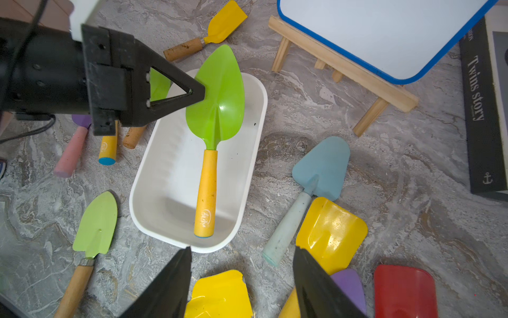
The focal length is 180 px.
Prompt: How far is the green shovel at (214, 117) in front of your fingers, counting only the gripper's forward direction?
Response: 14.2 centimetres along the approach axis.

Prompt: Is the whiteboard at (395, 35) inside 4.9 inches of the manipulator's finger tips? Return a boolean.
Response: False

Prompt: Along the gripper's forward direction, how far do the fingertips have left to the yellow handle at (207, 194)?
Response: The yellow handle at (207, 194) is 9.9 centimetres ahead.

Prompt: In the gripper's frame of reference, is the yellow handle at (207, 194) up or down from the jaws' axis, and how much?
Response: It's 3.8 centimetres down.

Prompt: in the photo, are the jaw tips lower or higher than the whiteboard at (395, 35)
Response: In the photo, the jaw tips appear lower than the whiteboard at (395, 35).

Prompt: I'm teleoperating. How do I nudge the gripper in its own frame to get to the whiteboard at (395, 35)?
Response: Using the gripper's own axes, the move from the fingertips to the whiteboard at (395, 35) is 16.6 centimetres right, 11.2 centimetres up and 16.9 centimetres forward.

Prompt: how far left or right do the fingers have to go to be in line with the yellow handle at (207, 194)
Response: Roughly 4.3 centimetres left.

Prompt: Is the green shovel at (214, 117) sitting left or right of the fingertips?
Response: Hmm, left.

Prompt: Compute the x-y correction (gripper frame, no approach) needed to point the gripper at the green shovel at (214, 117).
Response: Move the gripper 3.6 centimetres left and 3.3 centimetres up.

